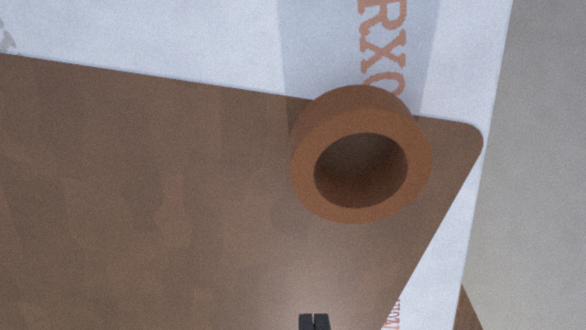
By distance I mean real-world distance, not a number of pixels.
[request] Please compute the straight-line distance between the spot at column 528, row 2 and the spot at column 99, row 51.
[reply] roughly 64.4 centimetres
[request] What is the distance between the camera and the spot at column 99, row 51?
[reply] roughly 11.5 centimetres
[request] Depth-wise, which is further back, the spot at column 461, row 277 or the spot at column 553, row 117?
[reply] the spot at column 553, row 117
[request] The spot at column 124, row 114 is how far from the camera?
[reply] roughly 12.7 centimetres
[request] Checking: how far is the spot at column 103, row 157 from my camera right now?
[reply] roughly 13.8 centimetres
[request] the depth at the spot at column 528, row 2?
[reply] roughly 54.8 centimetres
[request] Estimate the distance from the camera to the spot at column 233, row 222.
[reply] roughly 15.9 centimetres
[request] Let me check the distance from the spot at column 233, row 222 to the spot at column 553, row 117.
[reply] roughly 56.2 centimetres
